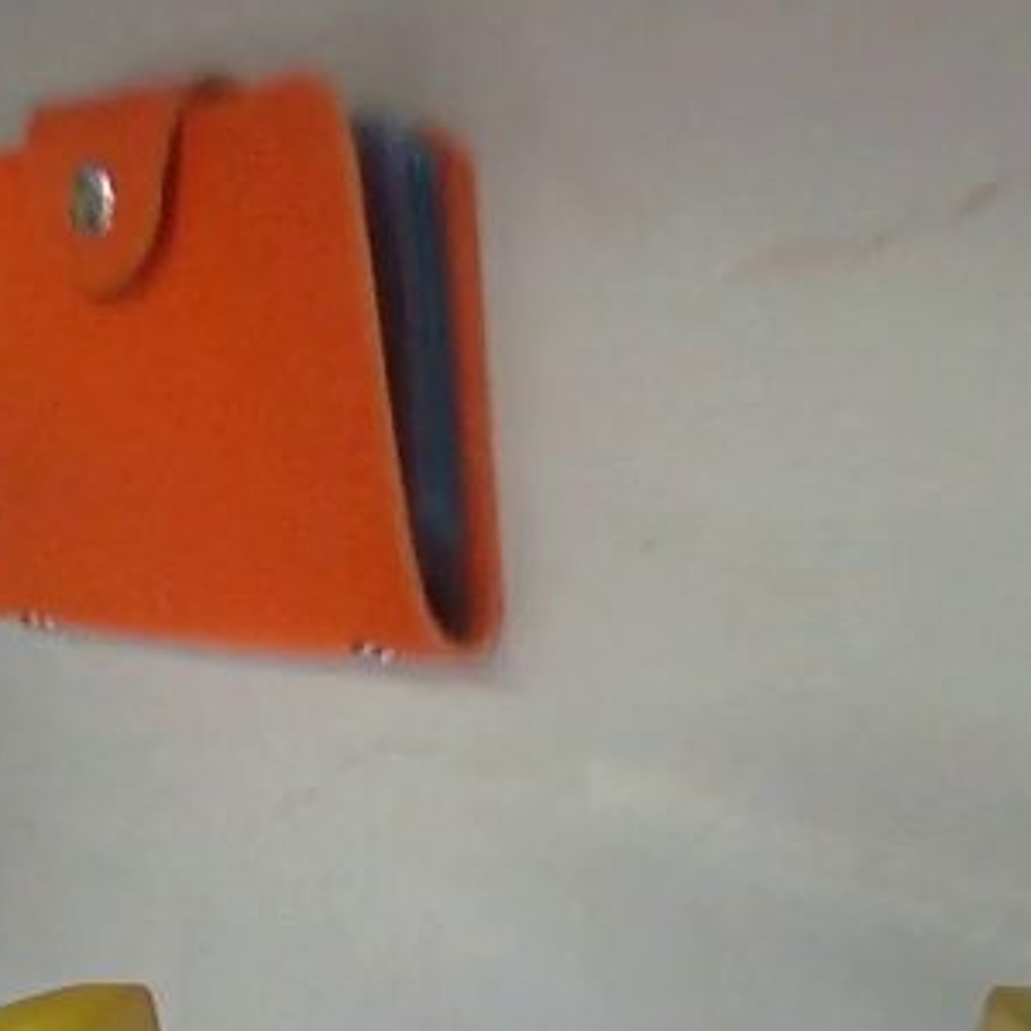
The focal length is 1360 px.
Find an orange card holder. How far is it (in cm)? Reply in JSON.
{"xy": [163, 445], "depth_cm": 18.8}
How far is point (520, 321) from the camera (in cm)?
17.1
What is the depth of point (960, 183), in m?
0.138
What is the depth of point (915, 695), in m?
0.152
